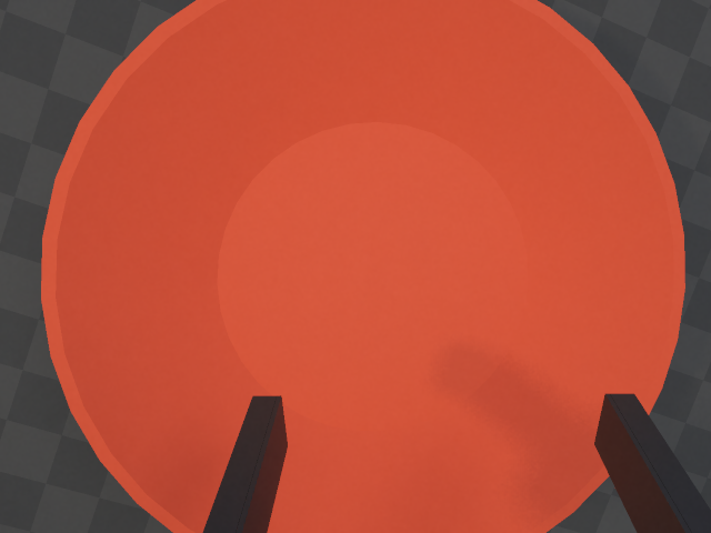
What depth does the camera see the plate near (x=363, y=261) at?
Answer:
5.4 inches
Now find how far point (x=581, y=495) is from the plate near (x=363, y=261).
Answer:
3.2 inches
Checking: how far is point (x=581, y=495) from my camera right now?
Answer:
5.0 inches
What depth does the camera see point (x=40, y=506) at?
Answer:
5.7 inches
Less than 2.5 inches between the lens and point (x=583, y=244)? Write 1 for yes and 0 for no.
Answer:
0
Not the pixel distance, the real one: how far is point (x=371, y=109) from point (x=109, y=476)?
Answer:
4.8 inches
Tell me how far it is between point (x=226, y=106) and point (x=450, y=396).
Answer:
3.8 inches
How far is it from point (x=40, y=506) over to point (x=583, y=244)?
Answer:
6.4 inches
